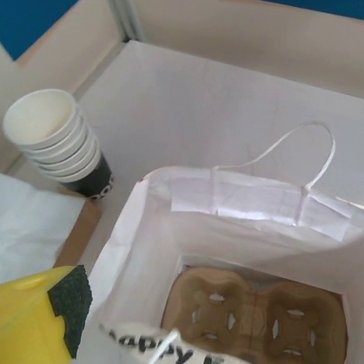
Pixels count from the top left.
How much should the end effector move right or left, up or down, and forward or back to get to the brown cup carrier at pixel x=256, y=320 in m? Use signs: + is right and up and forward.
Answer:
0.035, -0.286, 0.215
